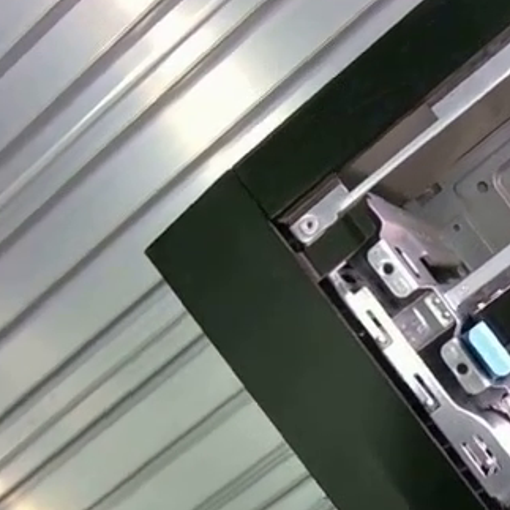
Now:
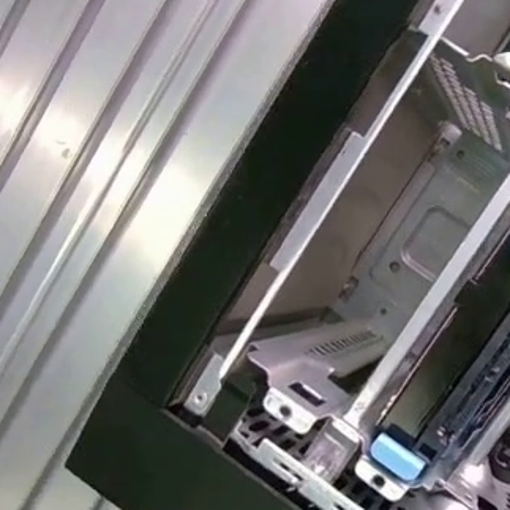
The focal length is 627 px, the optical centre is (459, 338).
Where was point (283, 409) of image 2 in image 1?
[386, 266]
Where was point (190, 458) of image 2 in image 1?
[283, 282]
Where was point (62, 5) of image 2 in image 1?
out of view
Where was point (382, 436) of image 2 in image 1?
[482, 325]
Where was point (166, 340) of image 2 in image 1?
[299, 151]
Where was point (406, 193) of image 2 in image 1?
out of view
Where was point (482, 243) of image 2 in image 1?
out of view
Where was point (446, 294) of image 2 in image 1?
out of view
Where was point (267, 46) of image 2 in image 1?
out of view
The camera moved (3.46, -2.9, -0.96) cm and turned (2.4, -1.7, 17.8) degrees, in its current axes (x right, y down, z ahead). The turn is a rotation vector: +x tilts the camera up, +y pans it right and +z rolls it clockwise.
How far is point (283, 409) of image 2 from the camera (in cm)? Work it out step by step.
Match in image 1: (386, 266)
Lens distortion: small
Without the rotation = (386, 266) rotated by (-2.4, 1.7, -17.8) degrees = (390, 315)
Shift in x = 390 - 283 = 107 px
Pixels from centre = 390 - 459 = -69 px
Depth = (focal length * move right - pixels from centre * move ahead) / shift = (627 * 3.46 - (-69) * (-0.96)) / 107 = (2169.42 - 66.24) / 107 = 2103.18 / 107 = 19.7 cm
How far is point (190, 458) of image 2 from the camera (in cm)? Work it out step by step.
Match in image 1: (283, 282)
Lens distortion: small
Without the rotation = (283, 282) rotated by (-2.4, 1.7, -17.8) degrees = (298, 361)
Shift in x = 298 - 190 = 108 px
Pixels from centre = 298 - 459 = -161 px
Depth = (focal length * move right - pixels from centre * move ahead) / shift = (627 * 3.46 - (-161) * (-0.96)) / 108 = (2169.42 - 154.56) / 108 = 2014.86 / 108 = 18.7 cm
